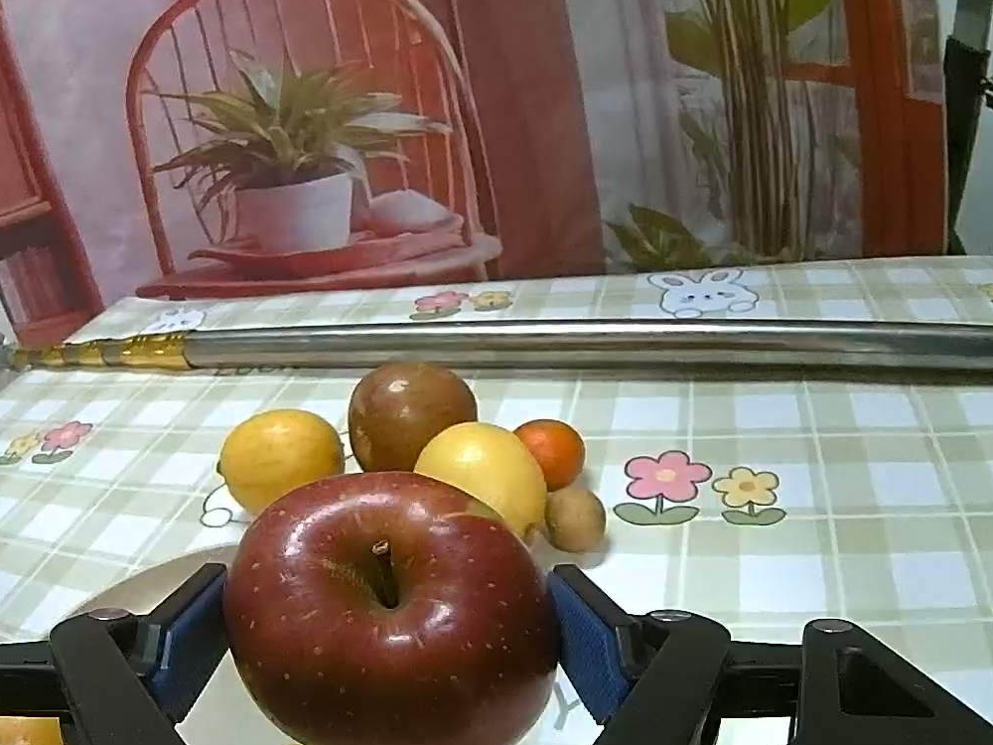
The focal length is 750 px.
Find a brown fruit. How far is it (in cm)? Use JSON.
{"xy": [400, 403], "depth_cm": 34.8}
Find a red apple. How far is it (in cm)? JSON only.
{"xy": [388, 614], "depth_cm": 11.5}
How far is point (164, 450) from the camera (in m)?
0.47
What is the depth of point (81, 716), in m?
0.07
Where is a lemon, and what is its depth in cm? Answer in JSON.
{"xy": [273, 453], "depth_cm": 35.3}
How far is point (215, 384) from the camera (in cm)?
53.8
